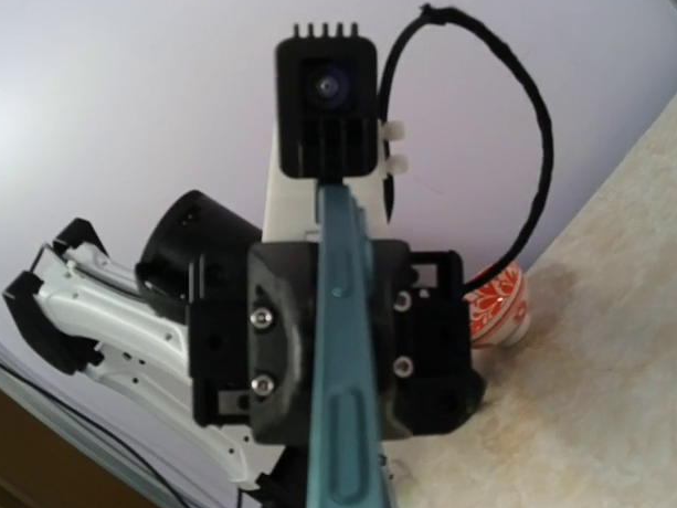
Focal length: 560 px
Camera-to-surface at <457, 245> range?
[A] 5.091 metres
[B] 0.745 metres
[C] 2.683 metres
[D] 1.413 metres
[B]
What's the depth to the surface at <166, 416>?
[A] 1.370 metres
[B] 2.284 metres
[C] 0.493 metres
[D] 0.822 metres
[C]
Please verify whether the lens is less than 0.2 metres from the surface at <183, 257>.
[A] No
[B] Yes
[A]
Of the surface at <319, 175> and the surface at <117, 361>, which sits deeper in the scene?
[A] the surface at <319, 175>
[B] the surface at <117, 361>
[B]
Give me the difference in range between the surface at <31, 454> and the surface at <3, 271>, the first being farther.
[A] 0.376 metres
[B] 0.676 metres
[B]
